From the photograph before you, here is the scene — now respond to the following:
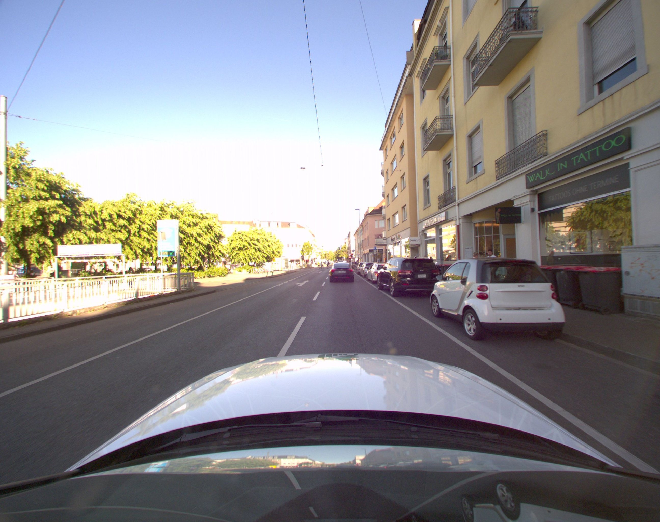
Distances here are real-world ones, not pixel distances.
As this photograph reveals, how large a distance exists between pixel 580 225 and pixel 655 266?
257 inches

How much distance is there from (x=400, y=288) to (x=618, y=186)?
6.50m

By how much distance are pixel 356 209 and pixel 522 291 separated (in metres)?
30.6

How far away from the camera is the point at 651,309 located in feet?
16.7

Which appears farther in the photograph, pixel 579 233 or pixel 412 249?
pixel 412 249

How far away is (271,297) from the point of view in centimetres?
1094

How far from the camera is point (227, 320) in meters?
6.75

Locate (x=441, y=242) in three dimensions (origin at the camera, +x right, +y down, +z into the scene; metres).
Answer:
(7.36, -1.18, 16.92)

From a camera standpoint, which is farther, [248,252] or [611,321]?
[248,252]

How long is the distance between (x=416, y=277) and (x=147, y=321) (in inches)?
359

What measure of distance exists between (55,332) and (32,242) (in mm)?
13054

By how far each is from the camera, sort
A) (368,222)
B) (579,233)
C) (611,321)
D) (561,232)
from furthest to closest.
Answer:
(368,222)
(561,232)
(579,233)
(611,321)

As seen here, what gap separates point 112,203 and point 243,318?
64.2 feet

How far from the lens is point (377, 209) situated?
5348 centimetres

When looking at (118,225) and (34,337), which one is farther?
(118,225)

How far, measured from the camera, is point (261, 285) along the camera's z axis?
18785 mm

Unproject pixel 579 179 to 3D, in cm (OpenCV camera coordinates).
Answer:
(706, -228, 712)

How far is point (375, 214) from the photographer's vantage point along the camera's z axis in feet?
170

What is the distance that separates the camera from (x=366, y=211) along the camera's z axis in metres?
60.6

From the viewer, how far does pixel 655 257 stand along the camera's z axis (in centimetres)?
500

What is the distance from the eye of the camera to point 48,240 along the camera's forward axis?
14.4m

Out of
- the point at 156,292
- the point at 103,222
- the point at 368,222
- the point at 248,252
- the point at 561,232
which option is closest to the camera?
the point at 561,232

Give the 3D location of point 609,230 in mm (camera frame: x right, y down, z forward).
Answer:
(8873, -936, 7971)
